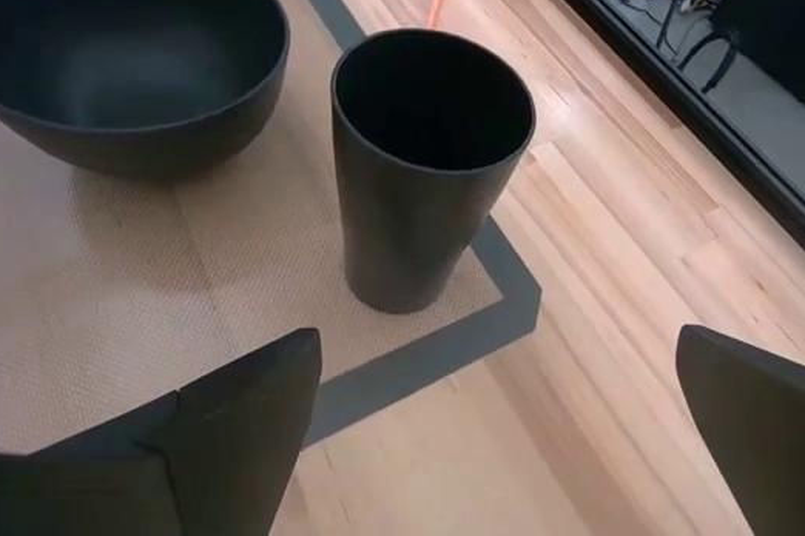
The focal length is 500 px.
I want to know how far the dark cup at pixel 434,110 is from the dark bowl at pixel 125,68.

Around 20.6 cm, point to point.

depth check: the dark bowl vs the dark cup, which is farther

The dark bowl is more distant.

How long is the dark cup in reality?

Looks like 12.0 cm.

